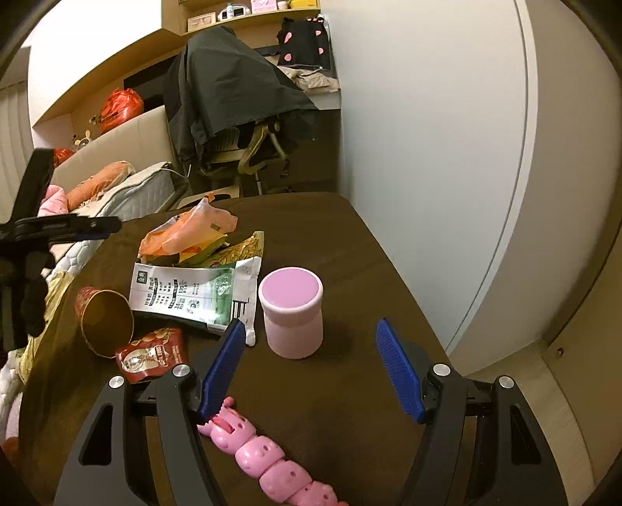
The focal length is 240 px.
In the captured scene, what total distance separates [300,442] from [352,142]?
1152 mm

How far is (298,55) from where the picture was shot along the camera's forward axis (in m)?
0.931

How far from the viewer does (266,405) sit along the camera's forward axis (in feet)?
0.542

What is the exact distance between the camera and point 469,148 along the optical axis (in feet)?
0.978

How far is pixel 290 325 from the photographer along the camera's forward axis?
0.173 m

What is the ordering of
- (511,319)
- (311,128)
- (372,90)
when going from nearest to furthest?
(511,319)
(372,90)
(311,128)

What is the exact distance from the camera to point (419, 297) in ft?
1.962

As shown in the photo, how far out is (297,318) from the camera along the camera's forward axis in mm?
168

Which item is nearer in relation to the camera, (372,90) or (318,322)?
(318,322)

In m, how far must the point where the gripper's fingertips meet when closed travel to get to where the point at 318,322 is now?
0.061

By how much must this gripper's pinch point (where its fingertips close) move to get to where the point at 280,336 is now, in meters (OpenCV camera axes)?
(-0.026, 0.023, 0.055)

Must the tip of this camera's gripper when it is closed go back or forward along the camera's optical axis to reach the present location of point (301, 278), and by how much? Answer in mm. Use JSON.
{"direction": "forward", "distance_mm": 59}

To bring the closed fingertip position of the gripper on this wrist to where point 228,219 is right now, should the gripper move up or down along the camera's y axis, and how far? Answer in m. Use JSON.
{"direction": "up", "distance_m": 0.083}

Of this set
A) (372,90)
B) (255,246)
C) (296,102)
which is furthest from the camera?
(296,102)

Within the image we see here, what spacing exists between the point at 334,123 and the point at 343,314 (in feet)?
4.412

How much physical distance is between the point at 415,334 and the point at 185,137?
3.649ft

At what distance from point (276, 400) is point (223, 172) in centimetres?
124.0

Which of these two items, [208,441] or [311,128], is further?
[311,128]

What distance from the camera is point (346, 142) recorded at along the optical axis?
3.767ft

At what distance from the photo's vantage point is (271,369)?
0.192m

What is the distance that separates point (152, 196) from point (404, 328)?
1.100m

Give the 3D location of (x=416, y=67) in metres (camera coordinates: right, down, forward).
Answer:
(0.224, -0.413, 0.351)

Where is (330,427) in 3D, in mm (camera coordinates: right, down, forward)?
(14, 126, 151)

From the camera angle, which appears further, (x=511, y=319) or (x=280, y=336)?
(x=511, y=319)

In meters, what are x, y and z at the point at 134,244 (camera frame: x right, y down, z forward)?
(-0.322, -0.032, 0.349)

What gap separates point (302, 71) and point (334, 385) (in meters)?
1.318

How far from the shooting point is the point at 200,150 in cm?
89.2
